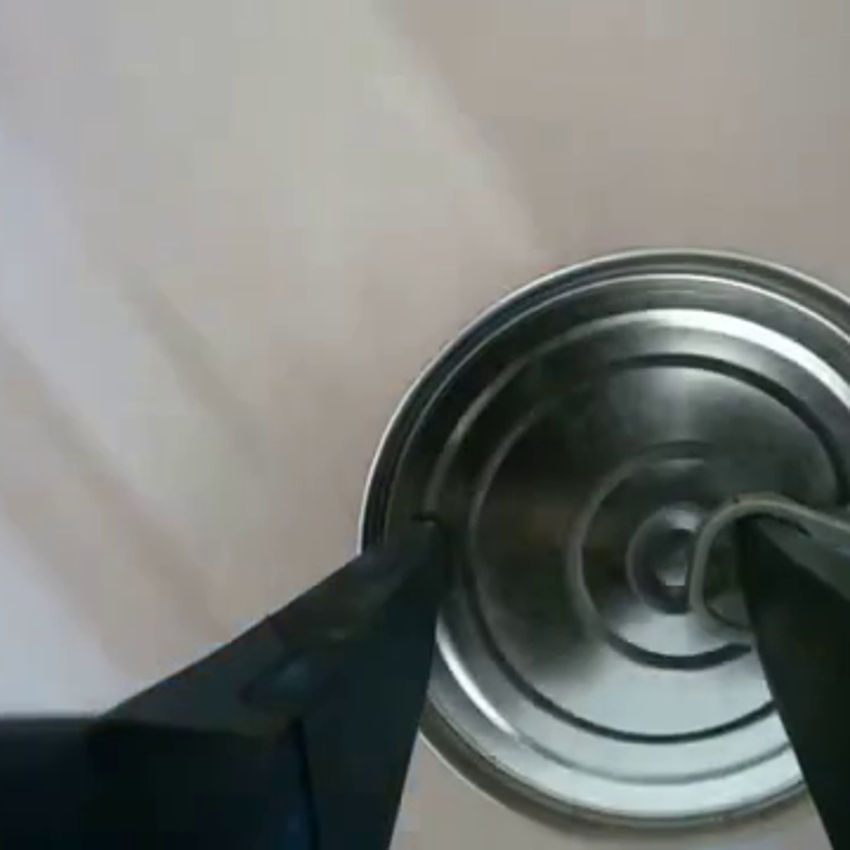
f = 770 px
- Measure the gap from the fingertips to the silver-topped tin at column 664, row 532.
- Around 3.9cm to the silver-topped tin at column 664, row 532.
